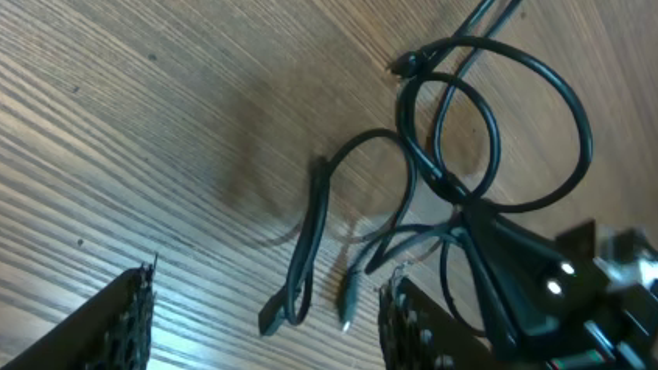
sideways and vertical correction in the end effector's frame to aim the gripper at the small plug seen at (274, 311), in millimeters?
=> right 1mm, down 216mm
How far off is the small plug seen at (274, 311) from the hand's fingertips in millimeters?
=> 293mm
